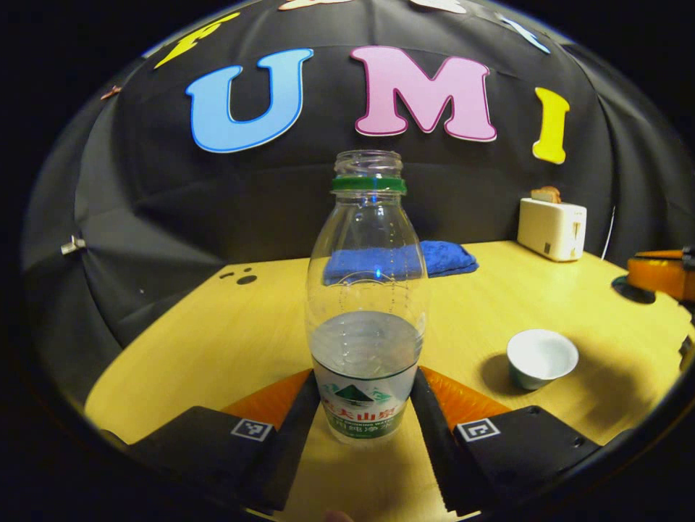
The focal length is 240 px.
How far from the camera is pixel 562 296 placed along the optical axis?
271 millimetres

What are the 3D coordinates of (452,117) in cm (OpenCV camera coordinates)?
(23.2, -38.5, 40.6)

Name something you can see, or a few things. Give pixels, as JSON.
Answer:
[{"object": "clear plastic bottle", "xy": [365, 304]}]

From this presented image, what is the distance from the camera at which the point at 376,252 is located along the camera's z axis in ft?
0.296

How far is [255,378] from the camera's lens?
0.706 ft

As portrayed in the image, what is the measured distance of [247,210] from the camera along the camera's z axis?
1.718 ft

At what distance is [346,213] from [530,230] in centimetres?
69.3

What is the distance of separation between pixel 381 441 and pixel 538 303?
327 mm

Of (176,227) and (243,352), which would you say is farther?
(176,227)

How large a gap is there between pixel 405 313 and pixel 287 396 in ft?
0.269

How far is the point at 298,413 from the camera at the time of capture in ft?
0.290

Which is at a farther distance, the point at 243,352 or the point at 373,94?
the point at 373,94

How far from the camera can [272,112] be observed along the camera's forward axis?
38.9cm

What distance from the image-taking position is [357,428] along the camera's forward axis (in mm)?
110

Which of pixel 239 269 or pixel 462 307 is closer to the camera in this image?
pixel 462 307

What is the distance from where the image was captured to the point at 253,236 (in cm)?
56.4

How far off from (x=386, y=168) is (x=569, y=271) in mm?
564

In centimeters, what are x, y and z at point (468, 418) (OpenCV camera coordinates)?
(5.0, 7.9, 7.0)
